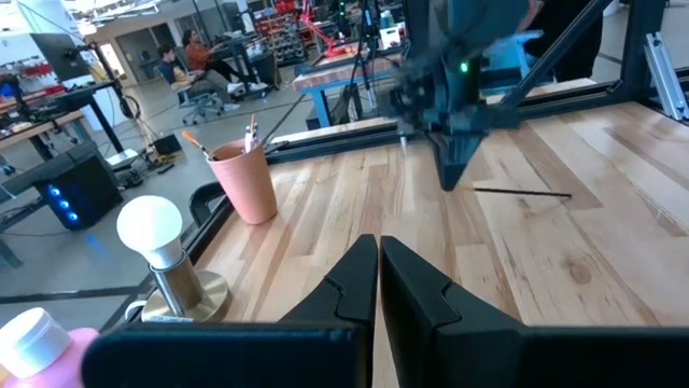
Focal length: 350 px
### Which side of the frame, left or right, is free of the white ball @ [150, 225]?
Right.

### Nudging the white ball @ [150, 225] so it sits nearer the image's vertical centre line means moving it which way, right or left?
Right.

### Compared with the white ball @ [150, 225], does the matt orange cup @ [247, 180] need the focus ring turned more toward infinity?
Yes.

